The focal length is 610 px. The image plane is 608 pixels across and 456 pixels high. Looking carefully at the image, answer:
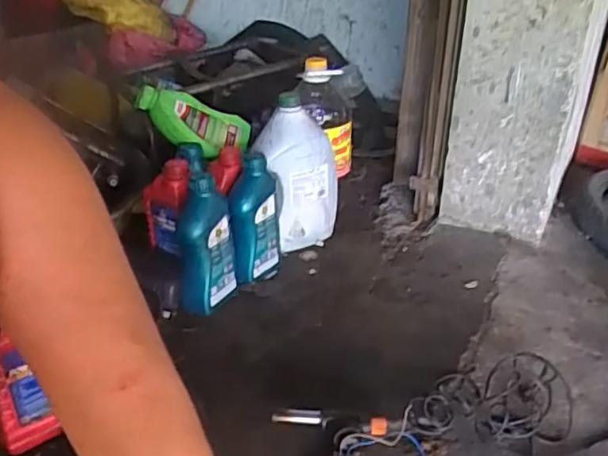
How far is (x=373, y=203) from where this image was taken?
1469mm

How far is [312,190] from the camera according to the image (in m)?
1.22

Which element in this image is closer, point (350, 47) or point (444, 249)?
point (444, 249)

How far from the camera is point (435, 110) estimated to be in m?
1.27

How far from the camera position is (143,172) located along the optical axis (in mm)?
1369

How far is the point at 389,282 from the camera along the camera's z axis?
44.99 inches

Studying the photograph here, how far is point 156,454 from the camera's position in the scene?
262 mm

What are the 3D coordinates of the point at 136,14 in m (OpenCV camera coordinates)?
(-0.494, -0.629, 1.806)

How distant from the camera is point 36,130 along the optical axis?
0.34 meters

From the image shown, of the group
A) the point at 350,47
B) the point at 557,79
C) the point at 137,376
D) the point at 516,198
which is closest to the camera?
the point at 137,376

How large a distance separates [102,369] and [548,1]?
103.2cm

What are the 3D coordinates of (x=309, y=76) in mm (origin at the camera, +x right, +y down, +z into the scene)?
(12, -317, 1285)

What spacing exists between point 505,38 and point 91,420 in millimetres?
1055

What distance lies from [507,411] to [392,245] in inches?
18.99

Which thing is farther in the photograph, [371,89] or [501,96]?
[371,89]

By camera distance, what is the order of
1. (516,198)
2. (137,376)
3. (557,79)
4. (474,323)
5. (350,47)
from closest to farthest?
(137,376) → (474,323) → (557,79) → (516,198) → (350,47)

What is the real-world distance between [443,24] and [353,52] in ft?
2.10

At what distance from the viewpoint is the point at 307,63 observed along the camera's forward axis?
1289mm

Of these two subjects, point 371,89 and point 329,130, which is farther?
point 371,89

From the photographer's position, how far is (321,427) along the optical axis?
2.627ft

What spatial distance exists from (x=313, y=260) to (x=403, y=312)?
26.1 centimetres

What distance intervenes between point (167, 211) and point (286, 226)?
0.24 m

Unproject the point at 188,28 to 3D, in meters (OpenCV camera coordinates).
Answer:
(-0.358, -0.619, 1.905)
